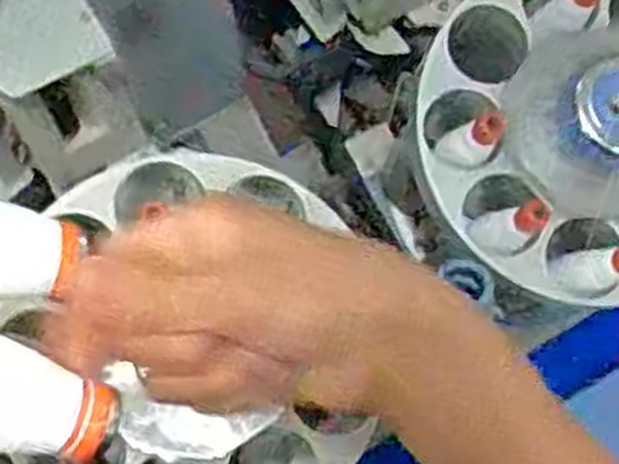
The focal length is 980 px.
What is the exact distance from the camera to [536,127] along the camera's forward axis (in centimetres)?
65.1

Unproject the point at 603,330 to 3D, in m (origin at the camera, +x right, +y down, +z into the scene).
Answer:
(0.364, 0.122, 1.196)

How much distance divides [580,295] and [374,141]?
23.1cm

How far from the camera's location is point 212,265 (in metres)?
0.330

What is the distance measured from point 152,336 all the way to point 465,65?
0.400m

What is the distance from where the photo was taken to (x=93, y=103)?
2.710ft

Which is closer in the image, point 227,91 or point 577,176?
point 577,176

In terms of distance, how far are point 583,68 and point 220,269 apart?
39.1cm

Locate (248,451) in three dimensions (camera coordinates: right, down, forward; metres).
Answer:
(-0.048, 0.173, 0.770)

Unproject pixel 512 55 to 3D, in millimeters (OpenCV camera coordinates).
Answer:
(138, -120, 664)

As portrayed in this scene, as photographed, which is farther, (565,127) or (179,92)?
(179,92)

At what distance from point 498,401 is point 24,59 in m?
0.516

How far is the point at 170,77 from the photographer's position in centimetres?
82.0

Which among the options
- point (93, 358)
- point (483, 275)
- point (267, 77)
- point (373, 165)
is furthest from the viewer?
point (267, 77)

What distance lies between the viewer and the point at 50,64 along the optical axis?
2.386 ft

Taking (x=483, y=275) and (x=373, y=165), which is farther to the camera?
(x=373, y=165)

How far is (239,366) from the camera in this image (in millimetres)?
343

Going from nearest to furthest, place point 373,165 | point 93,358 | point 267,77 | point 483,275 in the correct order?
point 93,358
point 483,275
point 373,165
point 267,77

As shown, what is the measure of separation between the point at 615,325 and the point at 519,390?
2.991 feet

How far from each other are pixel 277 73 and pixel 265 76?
0.012m

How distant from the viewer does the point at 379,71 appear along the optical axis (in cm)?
93.7

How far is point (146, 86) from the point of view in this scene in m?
0.822

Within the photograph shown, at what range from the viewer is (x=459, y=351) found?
333 millimetres
